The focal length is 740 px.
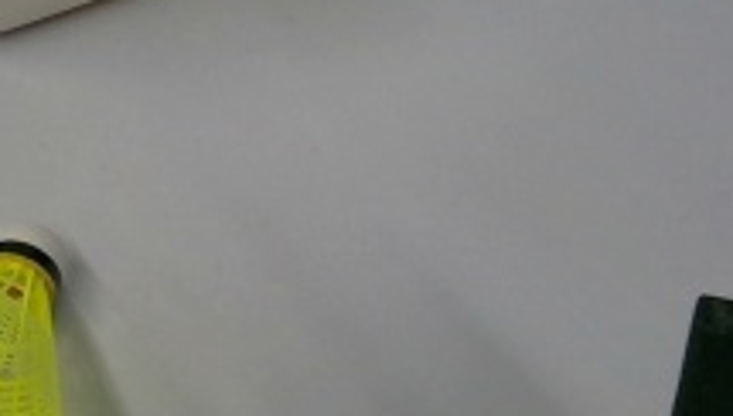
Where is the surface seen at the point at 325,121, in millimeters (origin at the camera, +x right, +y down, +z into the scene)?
(-17, -34, 299)

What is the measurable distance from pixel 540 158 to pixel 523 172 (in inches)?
0.42

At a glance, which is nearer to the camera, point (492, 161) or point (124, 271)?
point (124, 271)

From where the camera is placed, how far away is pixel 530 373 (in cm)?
23.7

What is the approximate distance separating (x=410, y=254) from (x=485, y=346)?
0.134ft

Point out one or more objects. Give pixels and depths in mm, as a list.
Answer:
- shuttlecock (5, 373): 194 mm

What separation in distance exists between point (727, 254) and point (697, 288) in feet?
0.070

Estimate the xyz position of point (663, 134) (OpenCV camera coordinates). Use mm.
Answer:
(113, -28, 318)

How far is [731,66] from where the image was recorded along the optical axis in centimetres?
35.2

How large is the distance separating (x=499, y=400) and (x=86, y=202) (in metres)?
0.154

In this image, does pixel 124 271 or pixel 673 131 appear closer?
pixel 124 271

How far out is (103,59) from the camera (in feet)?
1.004

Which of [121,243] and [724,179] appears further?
[724,179]

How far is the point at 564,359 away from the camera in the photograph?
242 millimetres

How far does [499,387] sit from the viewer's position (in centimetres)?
23.3

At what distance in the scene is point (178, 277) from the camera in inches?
9.49

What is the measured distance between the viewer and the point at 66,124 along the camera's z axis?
279 mm

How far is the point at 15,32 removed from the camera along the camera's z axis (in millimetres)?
310
